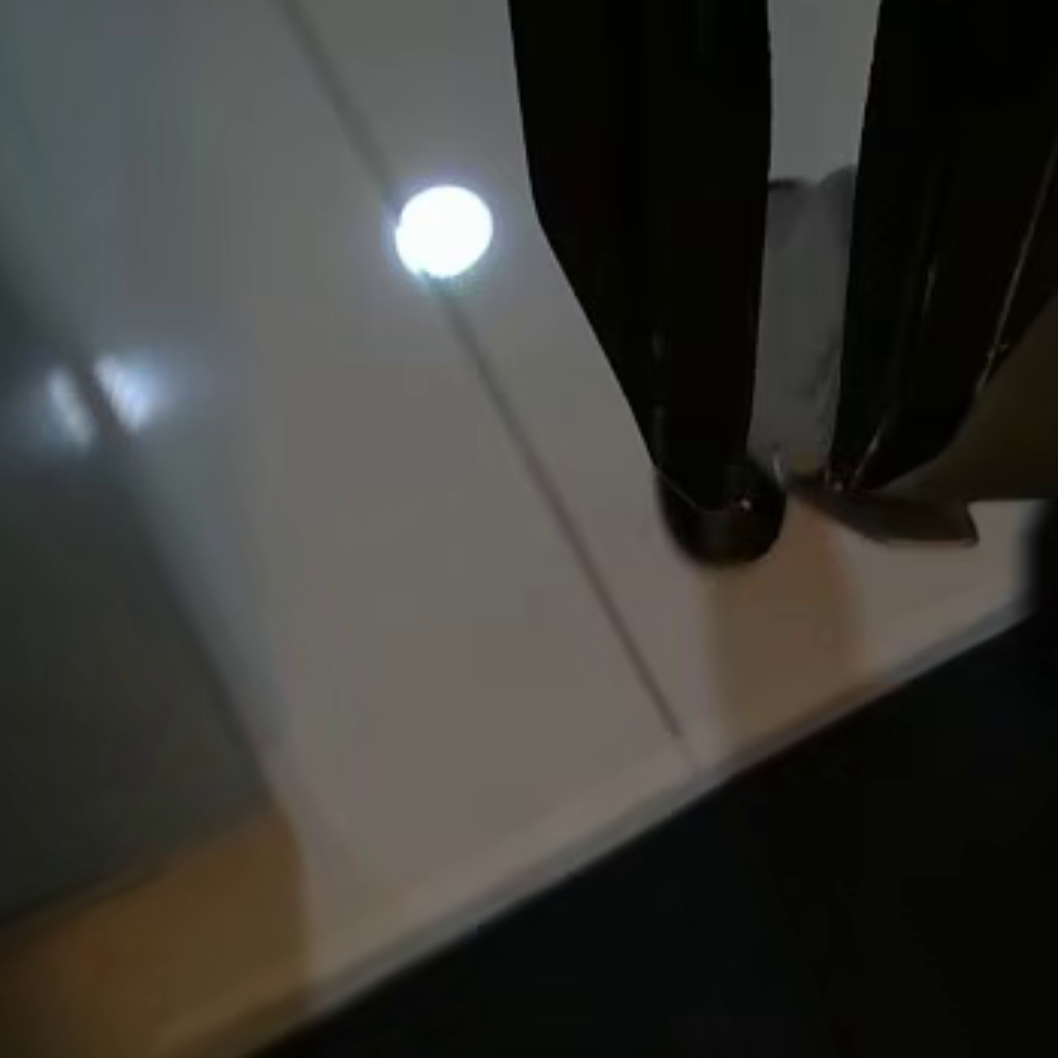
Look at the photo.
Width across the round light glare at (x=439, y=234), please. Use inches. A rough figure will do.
2 in, roughly.

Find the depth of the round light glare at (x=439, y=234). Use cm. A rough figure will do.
Estimated at 67 cm.

